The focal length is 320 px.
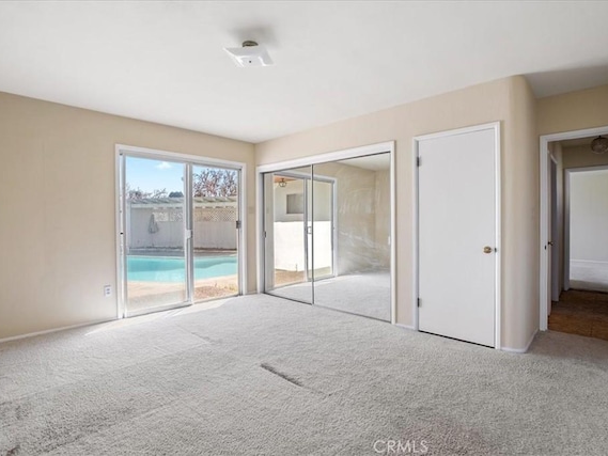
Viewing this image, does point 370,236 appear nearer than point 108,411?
No

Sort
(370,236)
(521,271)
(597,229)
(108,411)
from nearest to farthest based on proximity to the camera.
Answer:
(108,411) → (521,271) → (370,236) → (597,229)

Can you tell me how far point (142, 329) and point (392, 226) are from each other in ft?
10.2

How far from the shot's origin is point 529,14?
84.7 inches

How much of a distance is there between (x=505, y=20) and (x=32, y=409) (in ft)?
13.3

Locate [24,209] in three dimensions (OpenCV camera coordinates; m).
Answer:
(-2.95, -0.19, 3.33)

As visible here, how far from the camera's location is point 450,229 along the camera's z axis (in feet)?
11.2

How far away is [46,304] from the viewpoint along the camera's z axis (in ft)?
11.4

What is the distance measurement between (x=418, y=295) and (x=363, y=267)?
1.04 meters

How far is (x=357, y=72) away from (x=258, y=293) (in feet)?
12.6

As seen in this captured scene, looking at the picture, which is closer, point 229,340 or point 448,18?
point 448,18

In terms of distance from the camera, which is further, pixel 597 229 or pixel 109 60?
pixel 597 229

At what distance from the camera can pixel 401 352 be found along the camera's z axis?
3.03 metres

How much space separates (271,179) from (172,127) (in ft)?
5.74

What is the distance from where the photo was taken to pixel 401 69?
9.57 feet

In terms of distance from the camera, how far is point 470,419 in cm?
202

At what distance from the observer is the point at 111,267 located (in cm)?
395

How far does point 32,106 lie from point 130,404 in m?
3.28

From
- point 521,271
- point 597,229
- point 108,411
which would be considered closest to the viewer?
point 108,411

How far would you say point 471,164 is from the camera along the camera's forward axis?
3286 mm

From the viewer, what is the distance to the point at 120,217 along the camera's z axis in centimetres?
402

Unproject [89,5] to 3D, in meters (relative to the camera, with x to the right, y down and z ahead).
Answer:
(-1.33, -1.37, 1.96)

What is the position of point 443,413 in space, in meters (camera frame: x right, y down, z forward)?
(0.88, 1.17, 2.07)
